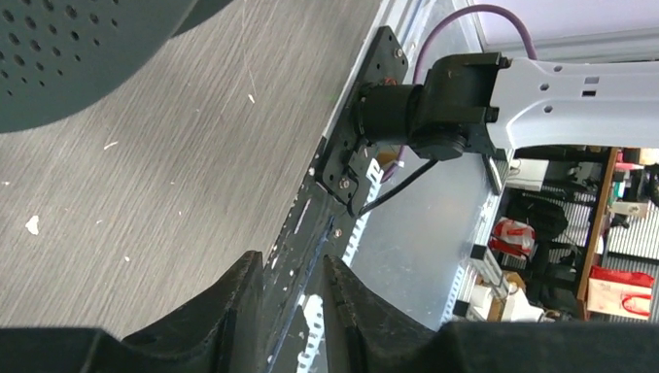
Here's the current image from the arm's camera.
### Depth of the spot at 646,222 minus depth of the spot at 268,212 in m?
3.213 m

### Give me the range from the camera to the spot at 449,106. (Unit: m)
0.372 m

### What is the range offset of the spot at 521,256 behind the spot at 282,193 in m?
3.077 m

### Please tell me the depth of the spot at 33,9 as seen from the camera. (Unit: m)
0.074 m

